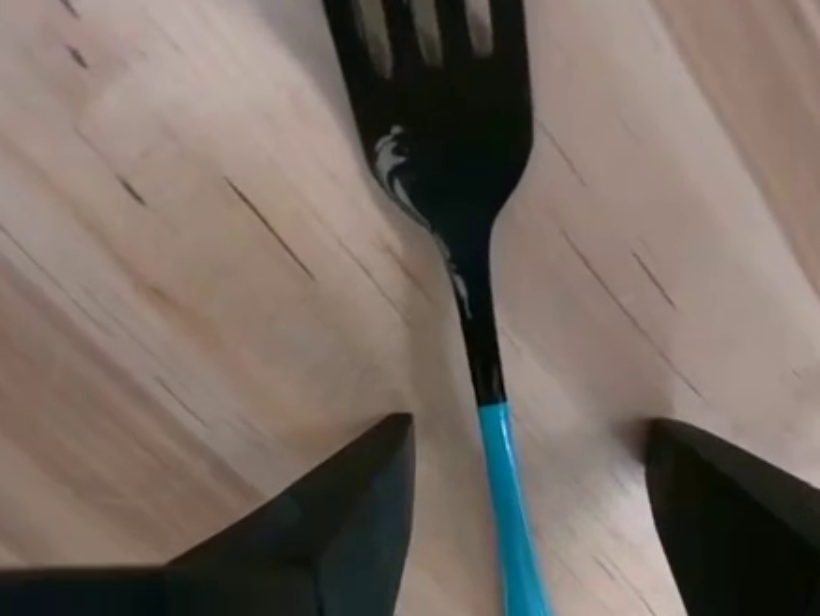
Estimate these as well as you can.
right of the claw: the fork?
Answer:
no
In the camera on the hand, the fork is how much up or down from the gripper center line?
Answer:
5.5 cm up
